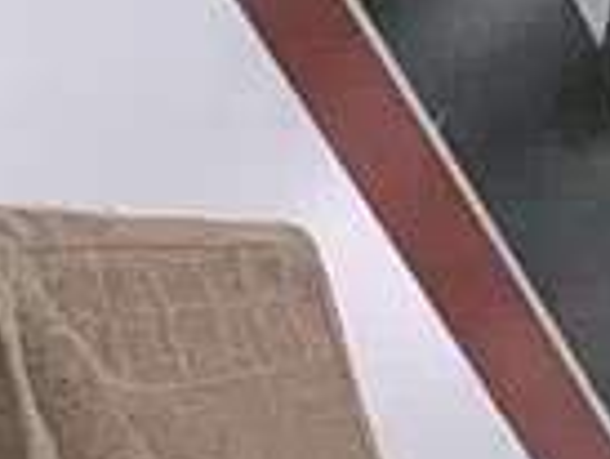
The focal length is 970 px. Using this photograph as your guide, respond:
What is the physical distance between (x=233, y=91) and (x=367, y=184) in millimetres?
2088

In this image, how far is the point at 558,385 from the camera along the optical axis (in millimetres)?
3100

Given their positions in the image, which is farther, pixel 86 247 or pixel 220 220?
pixel 220 220

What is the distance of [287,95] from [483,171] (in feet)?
9.663

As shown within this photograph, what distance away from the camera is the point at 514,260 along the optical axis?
3266 millimetres

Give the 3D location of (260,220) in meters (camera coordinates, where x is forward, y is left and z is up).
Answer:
(0.465, 0.022, 0.004)

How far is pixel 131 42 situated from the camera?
43.9cm

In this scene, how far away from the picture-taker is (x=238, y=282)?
1.374ft

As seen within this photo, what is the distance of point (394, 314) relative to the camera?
532 mm

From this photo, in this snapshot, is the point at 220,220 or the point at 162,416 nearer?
the point at 162,416

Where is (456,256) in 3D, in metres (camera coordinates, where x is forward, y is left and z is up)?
(2.865, -0.446, -0.079)

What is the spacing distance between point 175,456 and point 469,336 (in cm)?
241.5

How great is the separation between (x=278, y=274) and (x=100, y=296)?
0.365 feet

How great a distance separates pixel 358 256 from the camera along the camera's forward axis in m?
0.525

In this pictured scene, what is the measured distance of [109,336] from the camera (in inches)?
13.65

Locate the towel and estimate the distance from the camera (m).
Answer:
[220, 438], 0.371 m

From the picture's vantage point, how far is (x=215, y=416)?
14.66 inches
